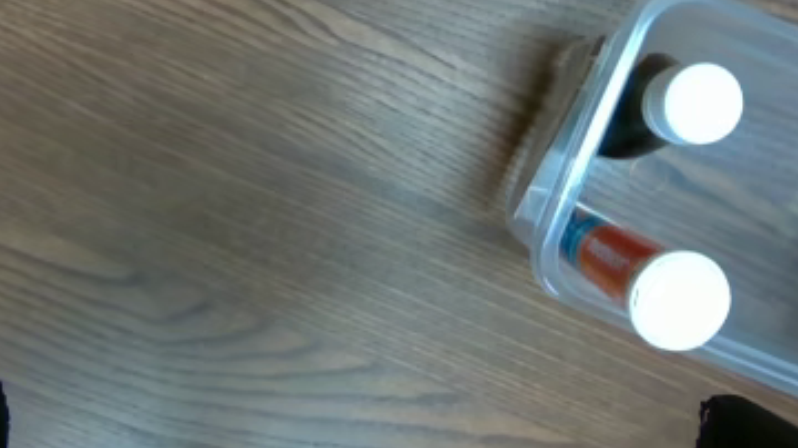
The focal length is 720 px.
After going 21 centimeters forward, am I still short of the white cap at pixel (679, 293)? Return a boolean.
false
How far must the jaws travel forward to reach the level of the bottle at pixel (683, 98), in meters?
0.172 meters.
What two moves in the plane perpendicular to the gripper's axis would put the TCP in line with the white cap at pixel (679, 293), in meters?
Shift 0.111 meters right and 0.071 meters down.
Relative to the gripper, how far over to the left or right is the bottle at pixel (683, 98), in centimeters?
For the bottle at pixel (683, 98): 12.1 centimeters right.
